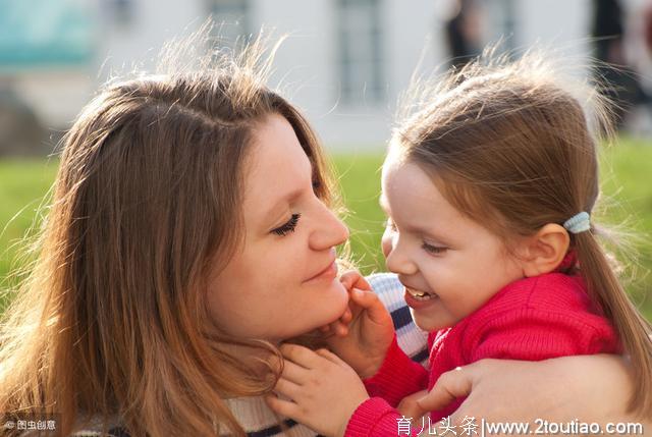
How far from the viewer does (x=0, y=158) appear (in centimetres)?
1698

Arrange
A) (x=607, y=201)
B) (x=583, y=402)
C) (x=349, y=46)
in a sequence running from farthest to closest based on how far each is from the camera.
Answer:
(x=349, y=46) → (x=607, y=201) → (x=583, y=402)

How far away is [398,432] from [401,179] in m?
0.60

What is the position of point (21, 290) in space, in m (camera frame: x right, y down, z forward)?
(-0.78, 0.19, 2.72)

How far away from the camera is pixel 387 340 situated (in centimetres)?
270

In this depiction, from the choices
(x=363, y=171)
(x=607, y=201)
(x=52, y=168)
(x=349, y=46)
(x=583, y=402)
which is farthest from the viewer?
(x=349, y=46)

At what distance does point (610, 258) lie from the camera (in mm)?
2598

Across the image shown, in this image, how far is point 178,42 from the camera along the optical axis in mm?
2865

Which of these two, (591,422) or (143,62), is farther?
(143,62)

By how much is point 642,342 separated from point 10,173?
7.42m

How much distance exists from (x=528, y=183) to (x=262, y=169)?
2.05 ft

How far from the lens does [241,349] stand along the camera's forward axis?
8.33 ft

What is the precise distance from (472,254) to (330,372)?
0.43m

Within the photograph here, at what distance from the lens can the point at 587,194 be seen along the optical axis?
2.57 metres

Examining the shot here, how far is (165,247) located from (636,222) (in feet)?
11.7

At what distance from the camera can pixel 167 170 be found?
2396 millimetres

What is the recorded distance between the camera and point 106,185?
2410mm

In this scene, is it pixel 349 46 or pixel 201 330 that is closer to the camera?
pixel 201 330

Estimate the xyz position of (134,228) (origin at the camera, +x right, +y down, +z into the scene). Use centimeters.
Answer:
(-43, 2, 240)

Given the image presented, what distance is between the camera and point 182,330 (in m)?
2.41

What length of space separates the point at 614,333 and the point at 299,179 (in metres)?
0.81

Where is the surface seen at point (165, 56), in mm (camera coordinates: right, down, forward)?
(-421, -425, 2779)

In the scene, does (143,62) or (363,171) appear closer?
(143,62)
